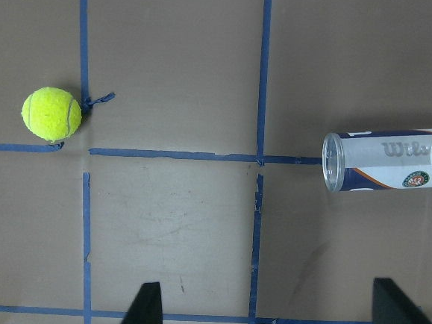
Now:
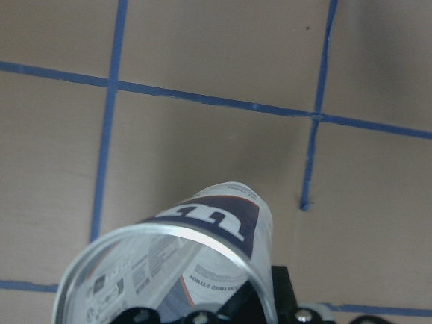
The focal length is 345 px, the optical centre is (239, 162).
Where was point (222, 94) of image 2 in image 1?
out of view
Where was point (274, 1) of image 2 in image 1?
out of view
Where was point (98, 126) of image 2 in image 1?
[259, 12]
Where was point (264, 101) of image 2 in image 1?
out of view
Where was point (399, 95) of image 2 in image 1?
out of view
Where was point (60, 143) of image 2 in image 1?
[229, 31]
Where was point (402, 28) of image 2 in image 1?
out of view
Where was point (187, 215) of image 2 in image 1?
moved
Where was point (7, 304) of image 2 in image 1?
[197, 171]
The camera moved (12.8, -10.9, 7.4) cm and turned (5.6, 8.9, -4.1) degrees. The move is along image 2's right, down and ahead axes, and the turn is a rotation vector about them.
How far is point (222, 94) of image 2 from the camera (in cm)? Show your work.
In image 1: out of view, so can't triangulate
Estimated depth ~ 41.2 cm
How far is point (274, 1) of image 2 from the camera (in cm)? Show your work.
In image 1: out of view, so can't triangulate
Estimated depth ~ 41.6 cm
